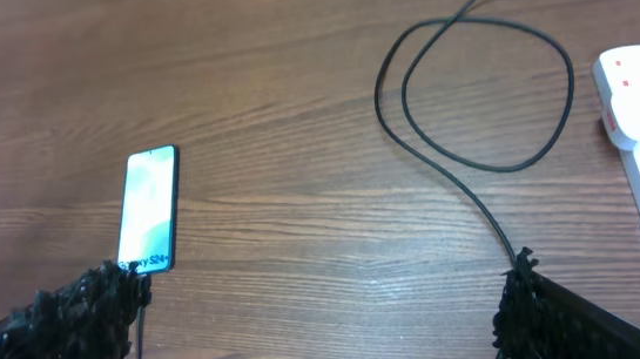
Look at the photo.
Input: Which direction, left or right, would you tug the phone to get it nearer the middle of the image?
Output: Right
Input: To tow the phone toward the nearer side edge of the picture, do you pull it right?
Output: No
